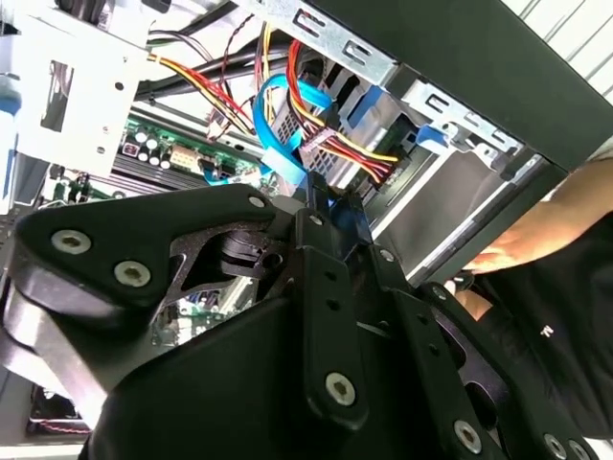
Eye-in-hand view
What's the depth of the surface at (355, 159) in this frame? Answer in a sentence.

It's about 197 mm away.

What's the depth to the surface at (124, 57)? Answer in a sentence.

It's 134 mm away.

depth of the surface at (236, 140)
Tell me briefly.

About 339 mm from the camera.

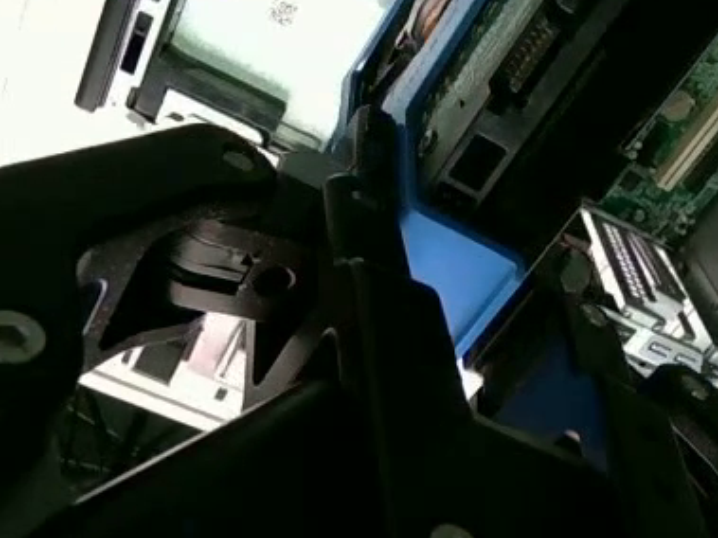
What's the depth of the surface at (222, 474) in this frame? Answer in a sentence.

It's about 72 mm away.

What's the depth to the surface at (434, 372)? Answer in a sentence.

It's 86 mm away.

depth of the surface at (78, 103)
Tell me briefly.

About 304 mm from the camera.

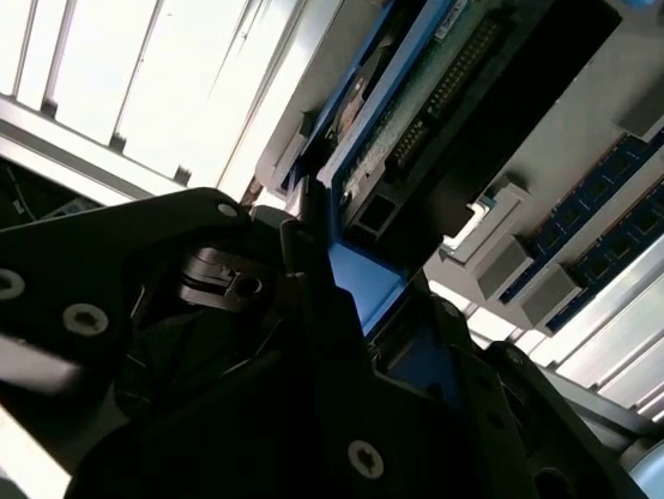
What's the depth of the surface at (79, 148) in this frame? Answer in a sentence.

It's about 265 mm away.

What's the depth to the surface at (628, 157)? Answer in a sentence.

It's 239 mm away.

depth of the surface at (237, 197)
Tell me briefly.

About 280 mm from the camera.

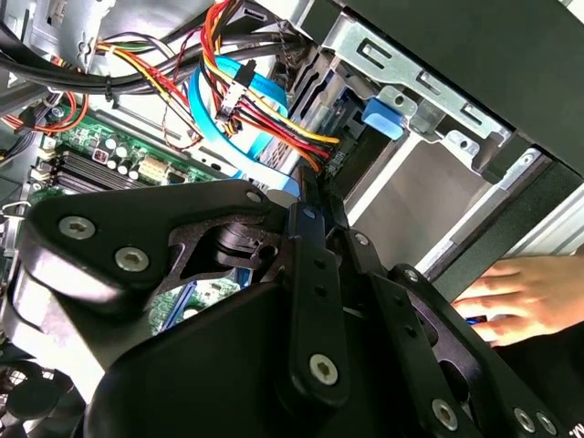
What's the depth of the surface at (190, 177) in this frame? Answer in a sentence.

It's about 307 mm away.

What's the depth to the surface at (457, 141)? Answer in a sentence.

It's 151 mm away.

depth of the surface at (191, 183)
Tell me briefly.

About 103 mm from the camera.

